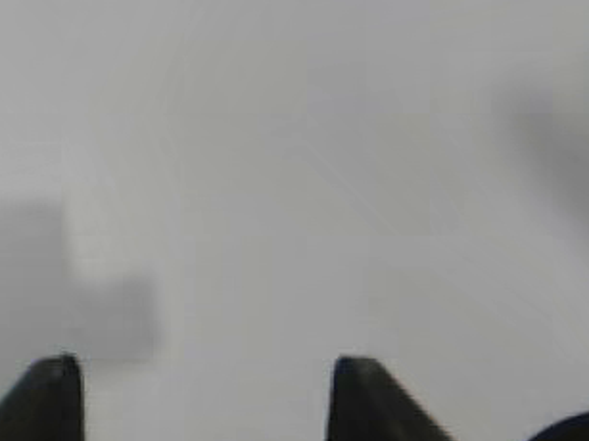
Camera-to-surface at (346, 35) range? A rough figure will do.
About 11 inches
Which is at less depth: the surface at (357, 426) or the surface at (588, 255)?
The surface at (357, 426)
What's farther from the viewpoint: the surface at (135, 411) or the surface at (472, 45)?
The surface at (472, 45)
How far away from the viewer does the bare white table at (204, 33) sit? A rough figure will do.
About 11 inches
So how far is the bare white table at (204, 33) from the surface at (528, 12)? A rough figure will do.
About 4 inches
